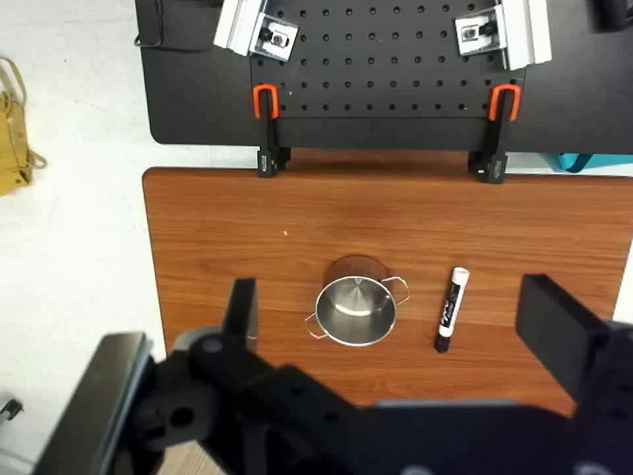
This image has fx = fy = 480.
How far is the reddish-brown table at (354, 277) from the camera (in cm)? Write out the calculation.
Real span ≈ 60.0 cm
Endpoints: (154, 269), (618, 288)
Span in pixels = sqrt((618 - 154)^2 + (288 - 269)^2) = 464 px
Distance = focal length * real span / span in pixels = 480 * 60.0 / 464 = 62.1 cm
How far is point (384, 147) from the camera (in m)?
0.585
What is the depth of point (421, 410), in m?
0.095
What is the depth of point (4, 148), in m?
1.468
